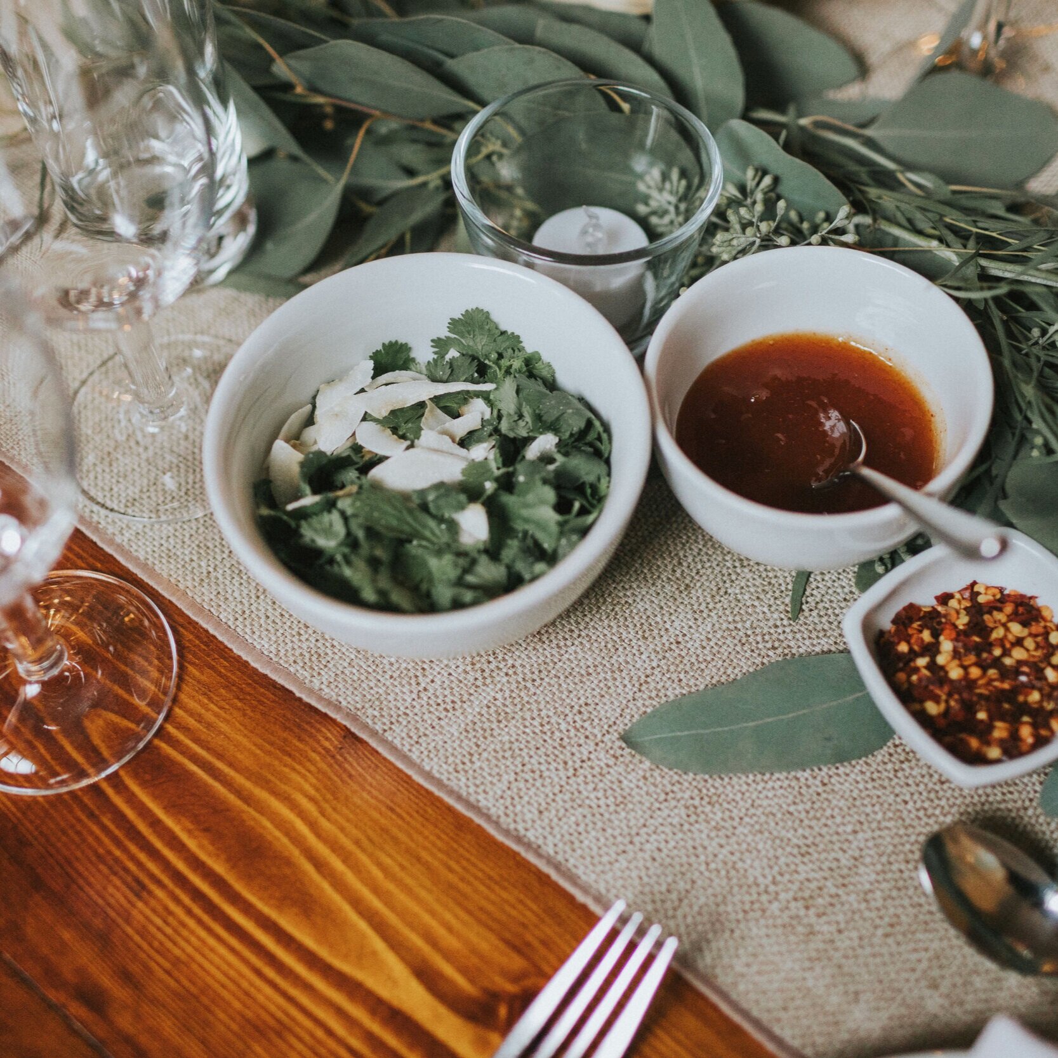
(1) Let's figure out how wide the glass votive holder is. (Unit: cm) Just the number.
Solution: 9.6
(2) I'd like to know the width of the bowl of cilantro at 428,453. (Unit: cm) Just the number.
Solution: 14.0
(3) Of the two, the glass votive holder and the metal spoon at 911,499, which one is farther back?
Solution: glass votive holder
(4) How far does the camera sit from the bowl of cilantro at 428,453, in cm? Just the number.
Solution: 44.2
